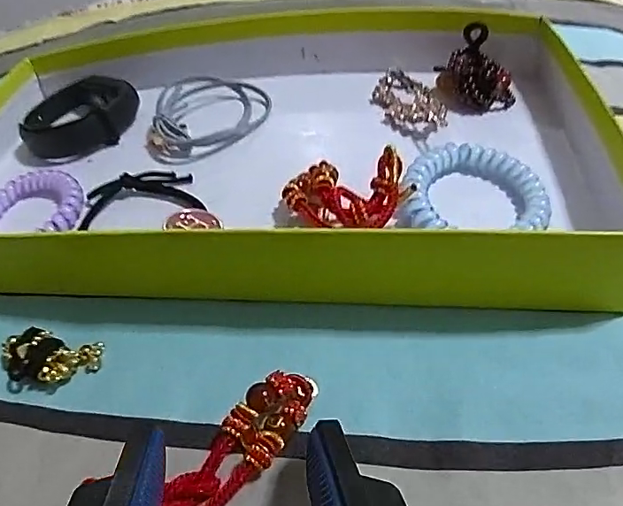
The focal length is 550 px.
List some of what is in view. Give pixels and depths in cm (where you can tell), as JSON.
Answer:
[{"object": "green tray", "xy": [236, 274], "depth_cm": 15.6}, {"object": "red knotted bracelet", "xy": [248, 432]}, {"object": "striped bedsheet", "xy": [502, 486], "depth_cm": 12.1}, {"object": "black-gold brooch", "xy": [46, 363], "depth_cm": 15.0}]

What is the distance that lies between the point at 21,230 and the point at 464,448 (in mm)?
185

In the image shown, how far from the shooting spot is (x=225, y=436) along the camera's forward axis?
0.428 feet

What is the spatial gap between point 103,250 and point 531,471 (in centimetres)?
13.4

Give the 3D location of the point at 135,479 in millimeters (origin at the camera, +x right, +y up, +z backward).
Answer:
(-31, -41, -90)

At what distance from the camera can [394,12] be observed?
24.2cm

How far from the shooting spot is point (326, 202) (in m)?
0.176

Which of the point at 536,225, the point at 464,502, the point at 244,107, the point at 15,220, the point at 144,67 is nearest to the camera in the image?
the point at 464,502

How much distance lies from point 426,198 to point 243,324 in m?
0.073

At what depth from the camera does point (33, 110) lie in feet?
0.834

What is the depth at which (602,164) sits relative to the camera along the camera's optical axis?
0.176m

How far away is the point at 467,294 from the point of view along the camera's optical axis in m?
0.152

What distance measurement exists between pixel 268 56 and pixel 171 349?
16.5 cm

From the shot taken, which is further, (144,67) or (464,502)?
(144,67)

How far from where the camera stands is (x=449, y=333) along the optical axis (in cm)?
15.4

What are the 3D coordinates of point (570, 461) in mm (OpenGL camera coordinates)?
(69, -51, -123)

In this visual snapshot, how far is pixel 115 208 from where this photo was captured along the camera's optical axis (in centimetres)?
20.4

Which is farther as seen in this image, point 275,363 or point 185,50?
point 185,50
